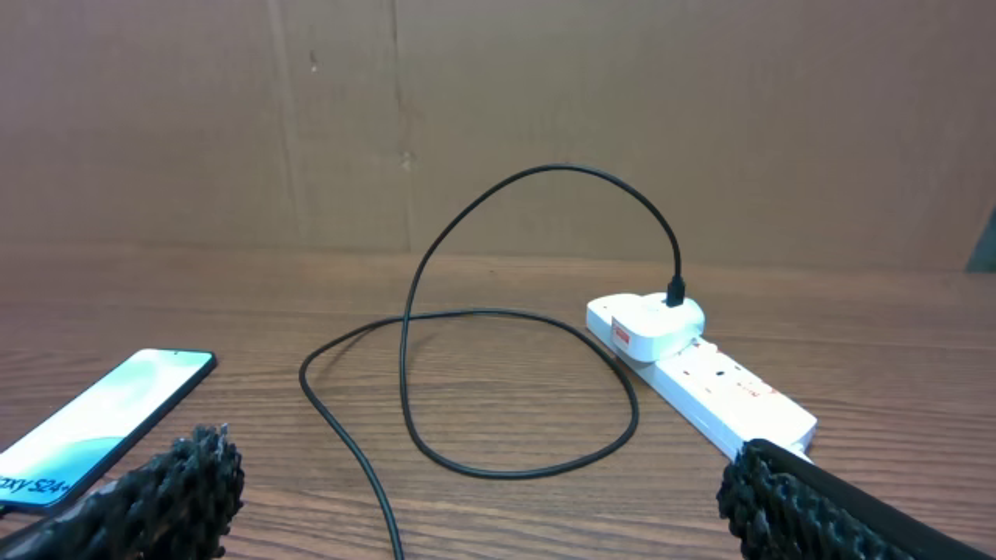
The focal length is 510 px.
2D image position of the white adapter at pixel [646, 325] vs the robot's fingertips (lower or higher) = Higher
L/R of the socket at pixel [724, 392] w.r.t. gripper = Right
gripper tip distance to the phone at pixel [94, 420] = 39.8 cm
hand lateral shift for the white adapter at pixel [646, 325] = Right by 11.5 cm
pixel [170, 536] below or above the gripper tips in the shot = Below
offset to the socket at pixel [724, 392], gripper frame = Right by 16.1 cm, then down by 15.0 cm, then forward by 21.9 cm
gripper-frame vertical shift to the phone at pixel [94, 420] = Down by 17.3 cm
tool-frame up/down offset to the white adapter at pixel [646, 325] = Down by 12.2 cm
